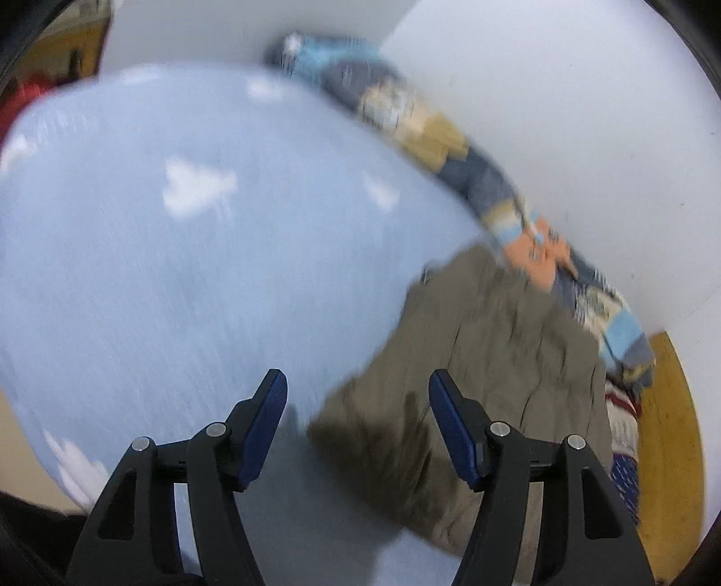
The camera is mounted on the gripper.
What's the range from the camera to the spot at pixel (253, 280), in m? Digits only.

0.251

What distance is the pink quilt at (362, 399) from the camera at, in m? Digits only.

not in view

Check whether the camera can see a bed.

yes

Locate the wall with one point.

(563, 126)

